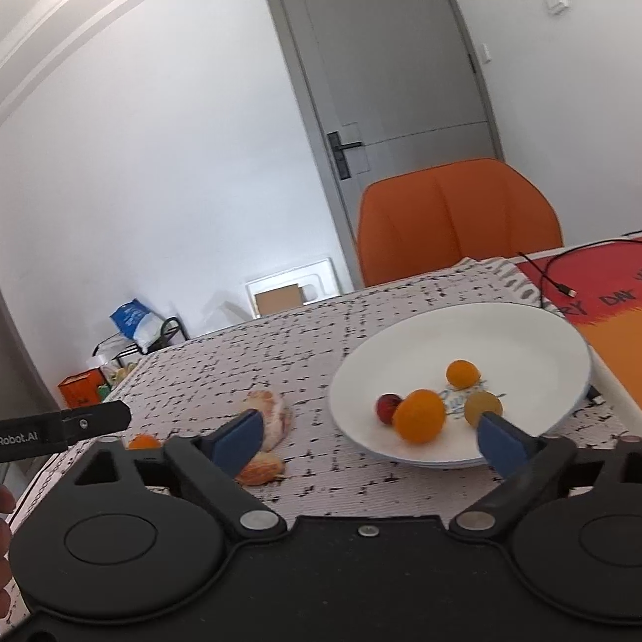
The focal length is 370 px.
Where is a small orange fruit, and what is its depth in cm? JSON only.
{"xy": [420, 418], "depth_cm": 23.1}
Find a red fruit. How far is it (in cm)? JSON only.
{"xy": [381, 406], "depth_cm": 27.2}
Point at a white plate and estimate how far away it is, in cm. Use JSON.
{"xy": [532, 359], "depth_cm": 28.7}
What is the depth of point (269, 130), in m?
1.539
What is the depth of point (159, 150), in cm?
154.0
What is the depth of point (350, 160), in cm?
159.9
